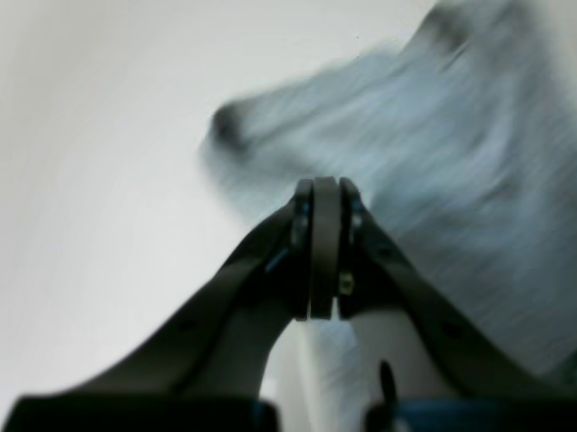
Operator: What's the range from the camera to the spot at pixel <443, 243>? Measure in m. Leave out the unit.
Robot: 0.188
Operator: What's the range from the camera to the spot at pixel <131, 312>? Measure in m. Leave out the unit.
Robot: 0.195
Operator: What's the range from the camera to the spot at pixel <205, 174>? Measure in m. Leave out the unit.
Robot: 0.212
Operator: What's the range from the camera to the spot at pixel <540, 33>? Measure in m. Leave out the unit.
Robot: 0.226
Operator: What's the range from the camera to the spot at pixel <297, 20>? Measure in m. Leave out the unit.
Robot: 0.240
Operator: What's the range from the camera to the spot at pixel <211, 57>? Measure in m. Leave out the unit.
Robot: 0.236
